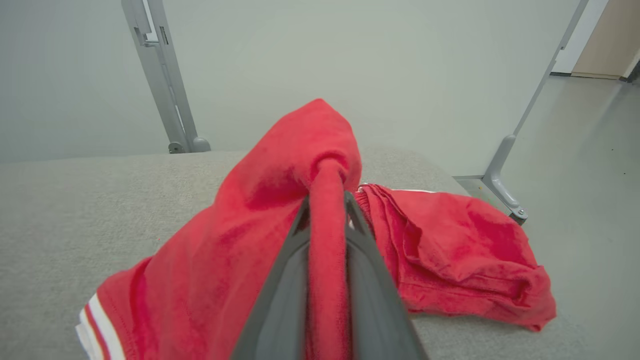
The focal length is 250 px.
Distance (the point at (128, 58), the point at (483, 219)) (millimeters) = 716
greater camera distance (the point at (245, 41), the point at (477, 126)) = point at (477, 126)
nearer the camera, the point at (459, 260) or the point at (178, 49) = point at (459, 260)
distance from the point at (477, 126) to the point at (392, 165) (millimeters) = 590
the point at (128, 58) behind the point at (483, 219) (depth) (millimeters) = 336
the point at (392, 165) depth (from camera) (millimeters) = 353
